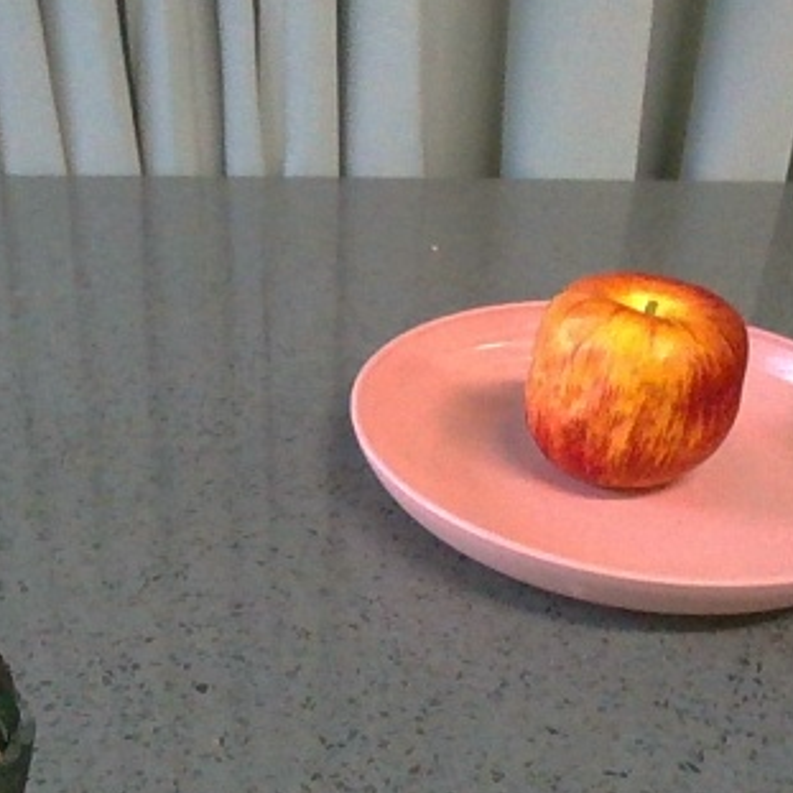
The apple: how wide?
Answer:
66 millimeters
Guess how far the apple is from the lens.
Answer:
306 millimeters
